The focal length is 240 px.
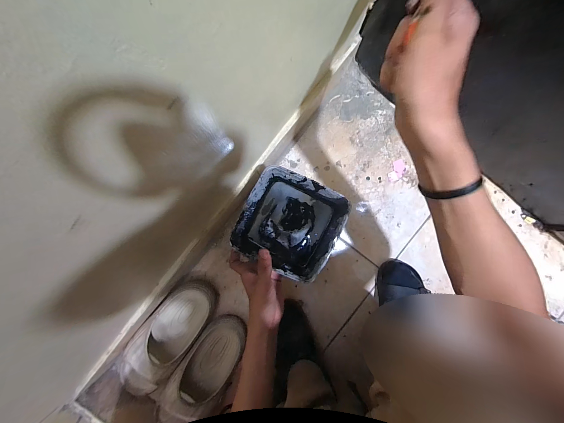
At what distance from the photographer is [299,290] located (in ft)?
1.932

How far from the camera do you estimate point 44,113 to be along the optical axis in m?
0.091

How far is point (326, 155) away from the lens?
58.7 centimetres

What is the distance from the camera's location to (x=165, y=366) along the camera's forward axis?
51.8 cm

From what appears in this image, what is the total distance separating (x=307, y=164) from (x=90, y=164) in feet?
1.632

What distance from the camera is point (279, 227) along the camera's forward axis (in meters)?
0.477

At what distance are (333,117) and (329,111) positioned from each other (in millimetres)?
18

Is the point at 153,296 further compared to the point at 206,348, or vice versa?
the point at 206,348

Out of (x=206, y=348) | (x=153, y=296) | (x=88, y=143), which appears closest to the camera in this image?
(x=88, y=143)

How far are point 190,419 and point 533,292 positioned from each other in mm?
637

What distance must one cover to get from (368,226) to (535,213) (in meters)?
0.391

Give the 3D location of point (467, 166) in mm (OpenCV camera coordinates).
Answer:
(181, -44, 239)

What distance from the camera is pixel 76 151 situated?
115 mm

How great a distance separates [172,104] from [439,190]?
262 millimetres

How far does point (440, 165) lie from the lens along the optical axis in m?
0.245

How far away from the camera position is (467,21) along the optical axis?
205 millimetres

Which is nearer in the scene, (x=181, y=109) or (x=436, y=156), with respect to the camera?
(x=181, y=109)

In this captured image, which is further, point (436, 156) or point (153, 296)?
point (153, 296)

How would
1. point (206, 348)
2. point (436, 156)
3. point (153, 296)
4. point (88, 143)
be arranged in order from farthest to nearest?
point (206, 348) > point (153, 296) > point (436, 156) > point (88, 143)

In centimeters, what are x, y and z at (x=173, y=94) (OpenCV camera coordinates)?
(-6.4, -6.9, 14.5)

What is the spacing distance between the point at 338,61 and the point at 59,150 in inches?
19.93

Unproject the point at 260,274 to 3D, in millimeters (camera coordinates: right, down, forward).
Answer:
(-34, 99, 389)

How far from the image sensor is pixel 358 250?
59.2 centimetres
